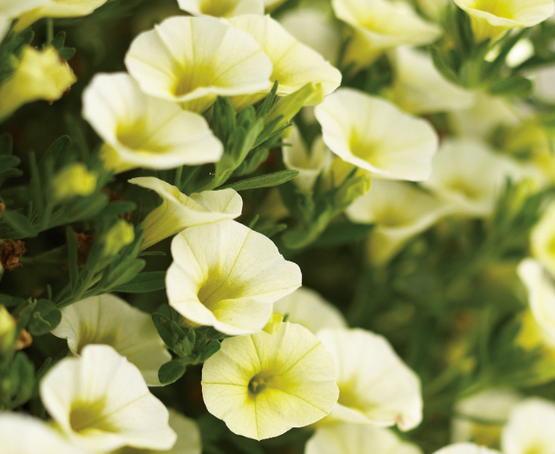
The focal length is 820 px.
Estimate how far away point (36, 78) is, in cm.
14.4
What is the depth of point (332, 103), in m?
0.191
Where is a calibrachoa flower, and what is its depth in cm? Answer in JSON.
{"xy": [197, 61], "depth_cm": 16.4}
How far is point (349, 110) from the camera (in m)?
0.195
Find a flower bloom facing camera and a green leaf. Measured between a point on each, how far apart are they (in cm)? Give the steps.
Flower bloom facing camera: pixel (270, 380), depth ~ 17.4 cm
Green leaf: pixel (263, 180), depth ~ 17.0 cm
Gap in the image plane ~ 4.2 cm
Depth gap = 17.4 - 17.0 = 0.4 cm
Straight-line distance = sqrt(gap in the image plane**2 + depth gap**2) = sqrt(4.2**2 + 0.4**2) = 4.2 cm
